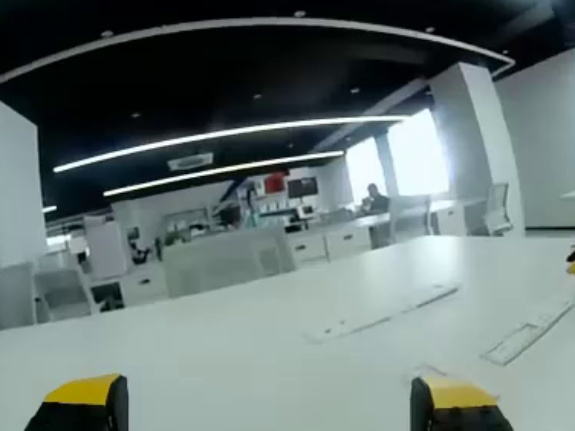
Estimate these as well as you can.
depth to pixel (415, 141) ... 4.8 m.
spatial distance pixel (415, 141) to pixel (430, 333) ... 5.0 m.
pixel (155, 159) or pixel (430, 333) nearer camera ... Pixel (430, 333).
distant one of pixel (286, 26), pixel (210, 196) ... Pixel (210, 196).
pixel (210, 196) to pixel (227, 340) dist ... 4.6 m.
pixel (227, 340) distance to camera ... 0.6 m.
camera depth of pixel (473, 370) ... 0.3 m.
